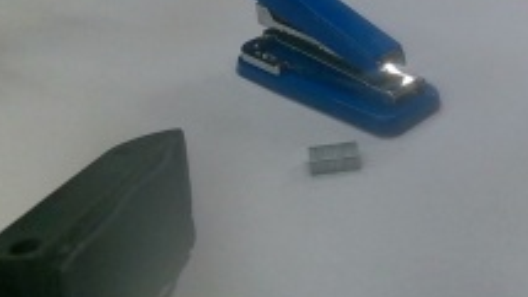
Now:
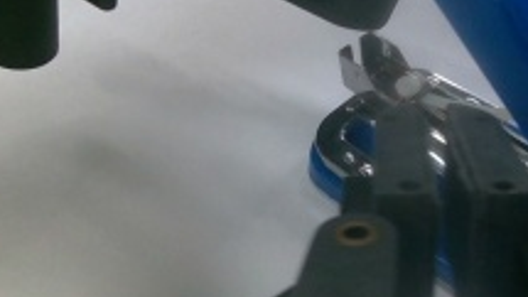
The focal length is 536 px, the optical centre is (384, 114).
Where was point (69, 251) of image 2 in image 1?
[98, 96]
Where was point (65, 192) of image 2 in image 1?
[93, 77]
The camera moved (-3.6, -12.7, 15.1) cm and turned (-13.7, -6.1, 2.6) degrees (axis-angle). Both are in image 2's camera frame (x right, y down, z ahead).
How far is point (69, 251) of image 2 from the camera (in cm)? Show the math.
Match in image 1: (98, 96)
Lens distortion: small
Without the rotation = (98, 96) rotated by (13.7, 6.1, -2.6) degrees = (156, -20)
Shift in y = -20 - 251 = -271 px
Pixels from centre = -20 - 114 = -134 px
Depth = (focal length · move down - pixels from centre · move ahead) / shift = (536 · (-12.7) - (-134) · 15.1) / (-271) = (-6807.2 - (-2023.4)) / (-271) = -4783.8 / (-271) = 17.7 cm
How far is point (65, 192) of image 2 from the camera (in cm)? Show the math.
Match in image 1: (93, 77)
Lens distortion: small
Without the rotation = (93, 77) rotated by (13.7, 6.1, -2.6) degrees = (149, -39)
Shift in y = -39 - 192 = -231 px
Pixels from centre = -39 - 114 = -153 px
Depth = (focal length · move down - pixels from centre · move ahead) / shift = (536 · (-12.7) - (-153) · 15.1) / (-231) = (-6807.2 - (-2310.3)) / (-231) = -4496.9 / (-231) = 19.5 cm
